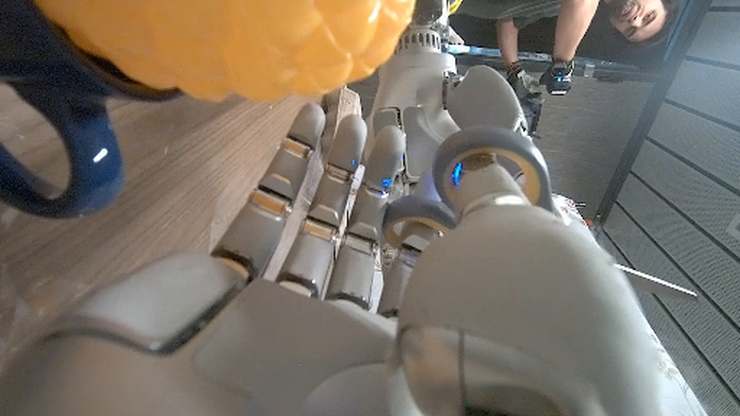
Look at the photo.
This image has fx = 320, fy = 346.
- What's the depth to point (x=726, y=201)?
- The depth is 54.6in.
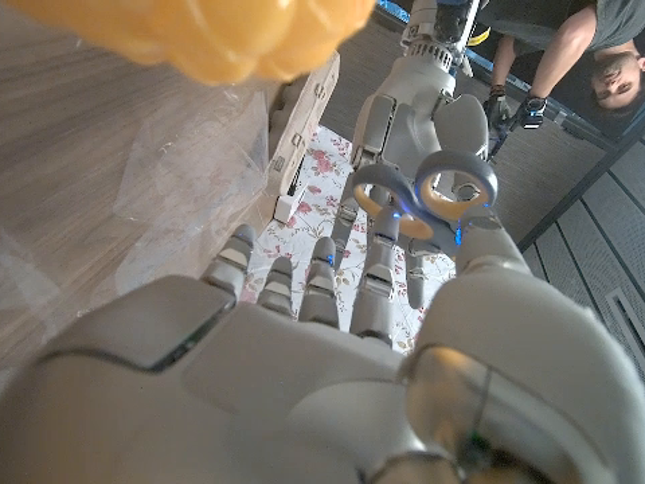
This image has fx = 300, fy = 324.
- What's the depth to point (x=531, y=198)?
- The depth is 78.6in.
